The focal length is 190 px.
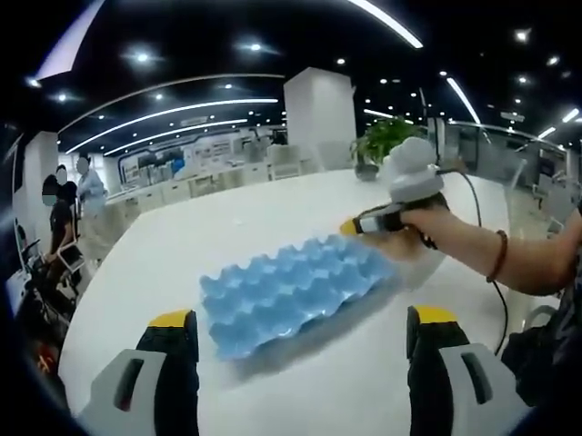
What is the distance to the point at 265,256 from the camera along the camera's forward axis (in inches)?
11.26

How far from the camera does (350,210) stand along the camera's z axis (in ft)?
1.809

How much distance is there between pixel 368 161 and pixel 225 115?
16.970 feet

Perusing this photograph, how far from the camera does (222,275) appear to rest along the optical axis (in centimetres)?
25.6

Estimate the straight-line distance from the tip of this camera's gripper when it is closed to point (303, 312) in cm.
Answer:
7.9

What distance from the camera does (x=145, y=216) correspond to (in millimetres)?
724

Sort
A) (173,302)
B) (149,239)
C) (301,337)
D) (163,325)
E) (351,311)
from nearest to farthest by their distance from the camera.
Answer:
1. (163,325)
2. (301,337)
3. (351,311)
4. (173,302)
5. (149,239)

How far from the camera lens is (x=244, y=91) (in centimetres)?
380.6

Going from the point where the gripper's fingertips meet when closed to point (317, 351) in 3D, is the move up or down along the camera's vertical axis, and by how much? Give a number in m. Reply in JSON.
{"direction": "down", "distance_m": 0.084}

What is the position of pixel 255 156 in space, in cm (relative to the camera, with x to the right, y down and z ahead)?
(-81.0, -118.0, 337.9)

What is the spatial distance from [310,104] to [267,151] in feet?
4.064

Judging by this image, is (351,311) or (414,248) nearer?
(351,311)

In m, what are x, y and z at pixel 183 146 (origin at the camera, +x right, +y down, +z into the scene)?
(-3.246, -2.071, 4.432)

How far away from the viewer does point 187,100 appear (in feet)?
11.062

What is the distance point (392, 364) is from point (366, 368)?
0.086 ft

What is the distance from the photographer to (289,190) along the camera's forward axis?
2.792 feet

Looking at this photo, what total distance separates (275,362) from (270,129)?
578.5cm

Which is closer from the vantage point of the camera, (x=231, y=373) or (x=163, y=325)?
(x=163, y=325)

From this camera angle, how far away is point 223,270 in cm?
26.1

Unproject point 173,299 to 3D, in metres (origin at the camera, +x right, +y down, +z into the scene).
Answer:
(-0.199, 0.125, 0.240)

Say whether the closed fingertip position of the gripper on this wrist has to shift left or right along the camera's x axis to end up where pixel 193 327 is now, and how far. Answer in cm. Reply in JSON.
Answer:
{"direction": "left", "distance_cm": 5.8}

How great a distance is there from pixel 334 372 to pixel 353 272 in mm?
129

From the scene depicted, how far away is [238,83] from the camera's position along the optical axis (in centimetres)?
342.8

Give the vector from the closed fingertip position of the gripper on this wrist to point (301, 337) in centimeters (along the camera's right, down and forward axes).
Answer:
(0.5, 7.8, 6.0)

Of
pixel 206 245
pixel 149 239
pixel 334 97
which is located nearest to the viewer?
pixel 206 245

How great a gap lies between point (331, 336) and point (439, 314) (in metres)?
0.138

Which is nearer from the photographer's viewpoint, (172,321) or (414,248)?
(172,321)
